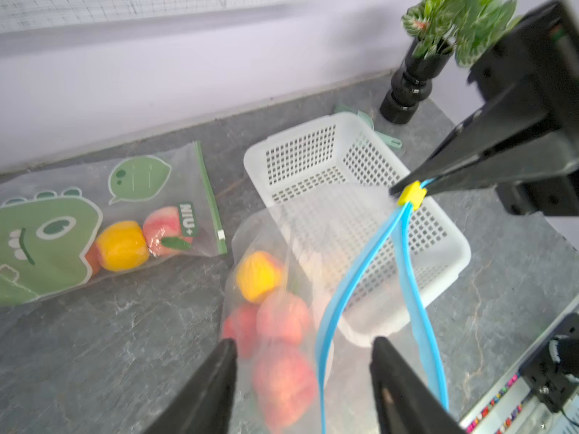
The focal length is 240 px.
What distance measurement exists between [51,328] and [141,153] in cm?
31.9

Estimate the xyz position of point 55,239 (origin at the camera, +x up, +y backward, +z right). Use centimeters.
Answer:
(-2.9, -35.7, -32.8)

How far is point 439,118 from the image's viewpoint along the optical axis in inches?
27.46

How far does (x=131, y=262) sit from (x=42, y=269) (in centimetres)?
10.6

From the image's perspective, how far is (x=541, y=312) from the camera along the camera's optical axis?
1.532 ft

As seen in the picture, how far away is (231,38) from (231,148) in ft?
0.692

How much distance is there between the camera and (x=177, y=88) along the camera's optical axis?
0.544 m

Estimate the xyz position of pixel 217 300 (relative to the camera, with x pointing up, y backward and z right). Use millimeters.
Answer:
(-131, -416, -120)

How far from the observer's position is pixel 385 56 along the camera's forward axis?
740 mm

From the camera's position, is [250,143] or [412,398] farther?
[250,143]

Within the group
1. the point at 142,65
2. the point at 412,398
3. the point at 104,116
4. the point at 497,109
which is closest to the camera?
the point at 412,398

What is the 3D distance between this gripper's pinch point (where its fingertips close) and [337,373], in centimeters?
35.0

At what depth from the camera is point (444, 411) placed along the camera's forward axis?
0.063 metres

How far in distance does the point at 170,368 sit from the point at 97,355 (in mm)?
106

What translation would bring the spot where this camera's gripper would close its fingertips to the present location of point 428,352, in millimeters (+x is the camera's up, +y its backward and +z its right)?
(-10, -16, 61)

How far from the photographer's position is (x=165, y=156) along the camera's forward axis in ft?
1.630

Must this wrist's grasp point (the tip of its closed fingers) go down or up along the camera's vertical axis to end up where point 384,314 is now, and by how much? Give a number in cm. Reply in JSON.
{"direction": "down", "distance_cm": 8.5}

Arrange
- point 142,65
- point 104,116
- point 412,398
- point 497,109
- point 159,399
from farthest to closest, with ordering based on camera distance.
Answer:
point 104,116, point 142,65, point 159,399, point 497,109, point 412,398

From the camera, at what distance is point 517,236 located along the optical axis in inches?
21.34

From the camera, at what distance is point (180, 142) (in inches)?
21.73

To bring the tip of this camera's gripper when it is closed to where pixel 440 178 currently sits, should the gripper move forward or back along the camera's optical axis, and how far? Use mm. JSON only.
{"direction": "forward", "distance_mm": 35}

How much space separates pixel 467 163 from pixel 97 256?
0.457m

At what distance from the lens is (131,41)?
445 mm

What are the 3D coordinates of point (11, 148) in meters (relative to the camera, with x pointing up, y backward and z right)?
(0.123, -0.488, -0.533)

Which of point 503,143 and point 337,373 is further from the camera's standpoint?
point 337,373

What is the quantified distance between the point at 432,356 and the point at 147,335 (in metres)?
0.408
